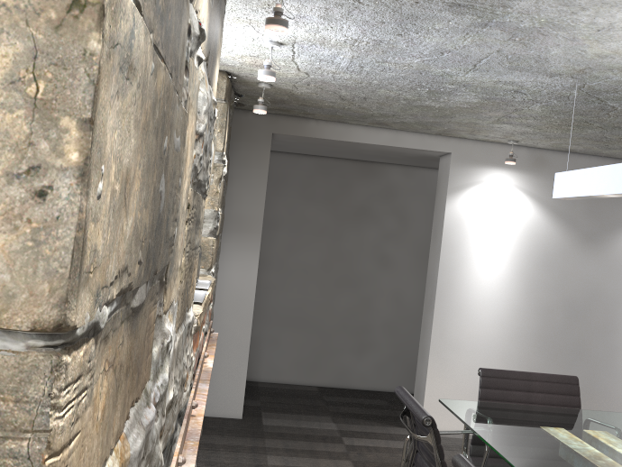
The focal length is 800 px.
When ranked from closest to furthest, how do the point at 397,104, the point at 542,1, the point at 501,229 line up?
the point at 542,1 → the point at 397,104 → the point at 501,229

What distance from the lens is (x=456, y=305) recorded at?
5751 millimetres

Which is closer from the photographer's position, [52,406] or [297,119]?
[52,406]

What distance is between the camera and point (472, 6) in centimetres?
257

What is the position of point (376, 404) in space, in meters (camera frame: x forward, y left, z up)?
(6.53, -0.54, -1.41)

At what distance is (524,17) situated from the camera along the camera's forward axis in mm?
2616

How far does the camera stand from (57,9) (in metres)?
0.56

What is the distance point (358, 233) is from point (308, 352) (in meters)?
1.14

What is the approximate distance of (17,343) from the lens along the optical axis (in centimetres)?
58

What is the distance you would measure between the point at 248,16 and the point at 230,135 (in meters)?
2.39

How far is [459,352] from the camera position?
5.76 m

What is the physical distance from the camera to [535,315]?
581 centimetres

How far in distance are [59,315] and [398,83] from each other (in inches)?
140

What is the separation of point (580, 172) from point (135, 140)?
8.93 feet

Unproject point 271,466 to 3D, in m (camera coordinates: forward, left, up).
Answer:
(4.58, 0.22, -1.34)

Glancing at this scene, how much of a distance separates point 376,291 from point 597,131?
2858 millimetres

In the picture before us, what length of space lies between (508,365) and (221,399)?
210 centimetres

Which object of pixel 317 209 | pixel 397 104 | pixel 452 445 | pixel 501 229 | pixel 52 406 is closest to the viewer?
pixel 52 406

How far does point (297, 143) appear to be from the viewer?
20.3 feet

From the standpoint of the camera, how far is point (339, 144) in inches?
234

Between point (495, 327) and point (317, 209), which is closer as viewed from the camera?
point (495, 327)

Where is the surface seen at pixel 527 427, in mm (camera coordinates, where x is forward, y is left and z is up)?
(3014, -833, -747)

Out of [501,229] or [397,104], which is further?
[501,229]
